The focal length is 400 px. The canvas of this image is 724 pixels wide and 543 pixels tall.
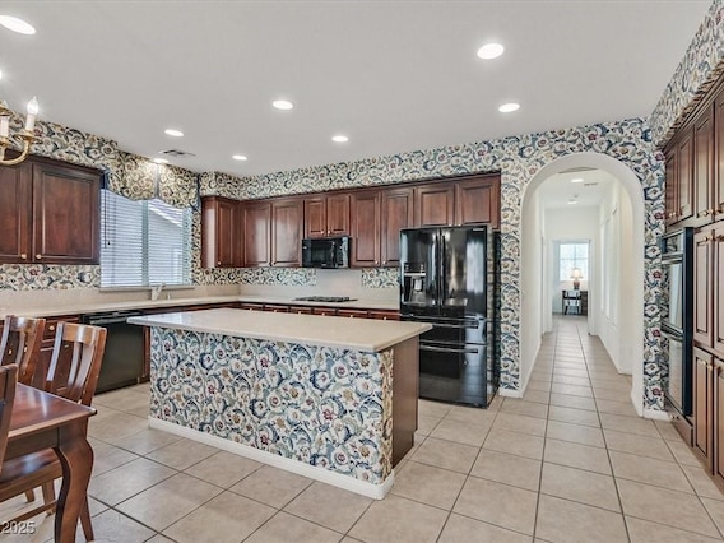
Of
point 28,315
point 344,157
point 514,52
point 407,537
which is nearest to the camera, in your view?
point 407,537

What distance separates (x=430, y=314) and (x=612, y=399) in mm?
2070

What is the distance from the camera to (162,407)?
329 centimetres

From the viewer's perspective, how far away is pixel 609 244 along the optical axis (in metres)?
6.43

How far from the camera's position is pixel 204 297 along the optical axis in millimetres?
5710

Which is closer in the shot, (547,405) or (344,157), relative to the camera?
(547,405)

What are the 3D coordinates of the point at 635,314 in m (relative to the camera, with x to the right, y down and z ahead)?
(2.57, 0.40, 3.67)

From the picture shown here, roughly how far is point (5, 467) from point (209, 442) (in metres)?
1.41

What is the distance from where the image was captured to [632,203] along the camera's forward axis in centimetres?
381

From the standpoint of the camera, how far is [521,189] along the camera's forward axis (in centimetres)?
403

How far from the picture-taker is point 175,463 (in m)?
2.72

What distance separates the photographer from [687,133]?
9.27ft

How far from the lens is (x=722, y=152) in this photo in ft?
7.42

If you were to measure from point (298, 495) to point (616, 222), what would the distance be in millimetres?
5673

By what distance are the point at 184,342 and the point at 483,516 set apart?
2.41m

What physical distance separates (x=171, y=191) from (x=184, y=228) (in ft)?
1.93

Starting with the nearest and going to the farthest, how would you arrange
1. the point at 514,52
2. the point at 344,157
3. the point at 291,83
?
the point at 514,52
the point at 291,83
the point at 344,157

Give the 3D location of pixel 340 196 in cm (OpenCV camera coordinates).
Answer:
(-27, -99, 525)

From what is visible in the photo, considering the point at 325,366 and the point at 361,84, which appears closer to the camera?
the point at 325,366

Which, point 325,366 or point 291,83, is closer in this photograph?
point 325,366

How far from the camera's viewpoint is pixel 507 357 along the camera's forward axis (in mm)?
4095

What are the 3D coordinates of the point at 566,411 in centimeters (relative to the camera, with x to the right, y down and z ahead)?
(194, 132, 371)

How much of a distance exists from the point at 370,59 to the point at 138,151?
345 centimetres
